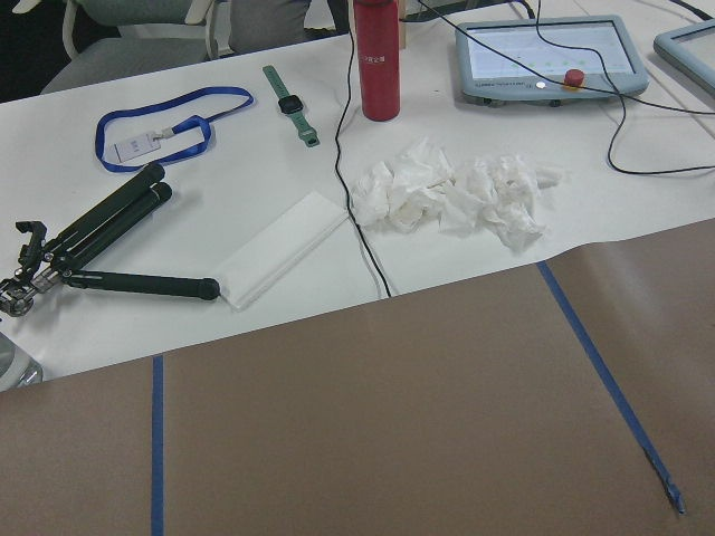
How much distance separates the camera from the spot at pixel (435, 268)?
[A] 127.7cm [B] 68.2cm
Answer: [B]
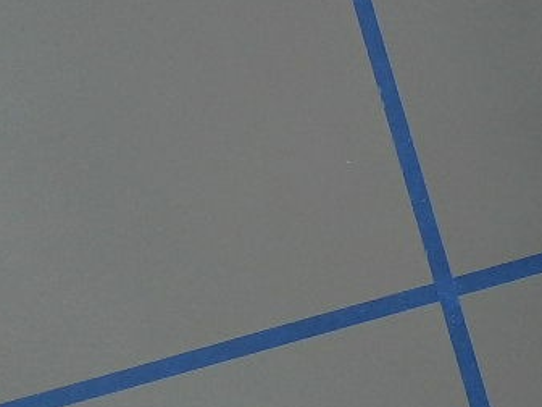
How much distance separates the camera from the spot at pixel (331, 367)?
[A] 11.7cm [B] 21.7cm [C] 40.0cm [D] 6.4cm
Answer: [C]
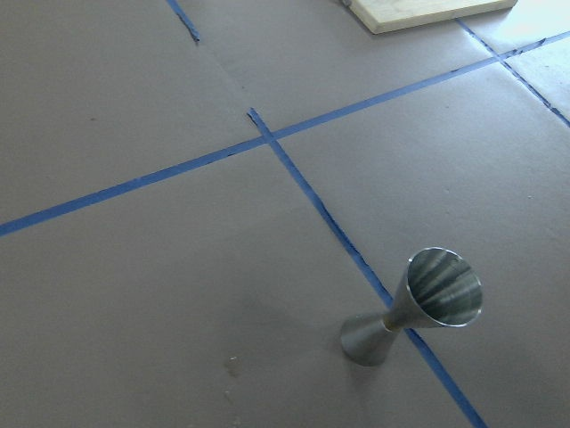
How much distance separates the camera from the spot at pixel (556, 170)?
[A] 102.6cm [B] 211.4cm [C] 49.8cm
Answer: [C]
